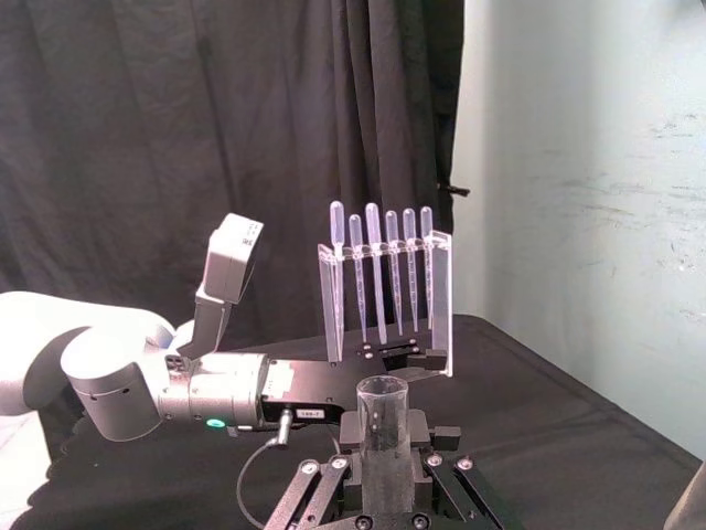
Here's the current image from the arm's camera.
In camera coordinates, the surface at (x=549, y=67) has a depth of 90 centimeters.
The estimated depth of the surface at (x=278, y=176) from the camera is 111 centimeters.
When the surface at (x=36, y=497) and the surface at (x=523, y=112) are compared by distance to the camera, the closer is the surface at (x=36, y=497).
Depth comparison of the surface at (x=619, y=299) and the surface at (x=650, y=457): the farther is the surface at (x=619, y=299).
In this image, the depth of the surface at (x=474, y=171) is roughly 126 centimeters.
